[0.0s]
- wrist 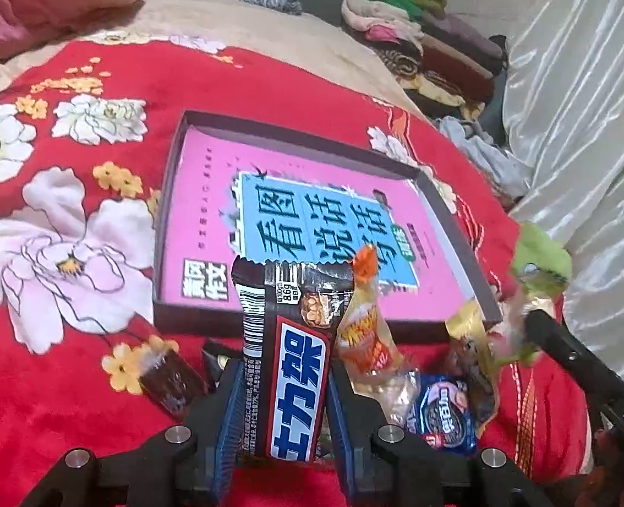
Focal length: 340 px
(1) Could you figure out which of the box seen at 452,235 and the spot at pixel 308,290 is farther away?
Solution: The box seen at 452,235 is the farther one.
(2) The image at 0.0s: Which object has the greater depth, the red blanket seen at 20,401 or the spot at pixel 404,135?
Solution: Farther: the spot at pixel 404,135
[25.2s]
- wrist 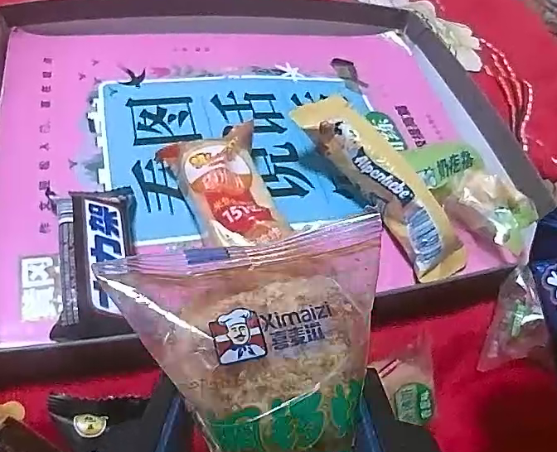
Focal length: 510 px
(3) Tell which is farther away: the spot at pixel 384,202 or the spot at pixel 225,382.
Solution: The spot at pixel 384,202 is the more distant one.
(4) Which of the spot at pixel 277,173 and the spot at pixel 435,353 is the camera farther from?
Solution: It's the spot at pixel 277,173.
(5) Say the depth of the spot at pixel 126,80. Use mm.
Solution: The camera is 285 millimeters from the spot at pixel 126,80.
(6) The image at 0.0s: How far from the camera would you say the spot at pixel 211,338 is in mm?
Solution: The camera is 189 millimeters from the spot at pixel 211,338.
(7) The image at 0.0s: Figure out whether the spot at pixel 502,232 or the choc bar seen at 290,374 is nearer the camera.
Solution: The choc bar seen at 290,374 is in front.
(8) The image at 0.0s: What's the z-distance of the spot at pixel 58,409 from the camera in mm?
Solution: Approximately 123 millimeters.
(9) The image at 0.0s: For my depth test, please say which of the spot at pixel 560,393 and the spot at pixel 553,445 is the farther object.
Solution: The spot at pixel 560,393, it's more distant.
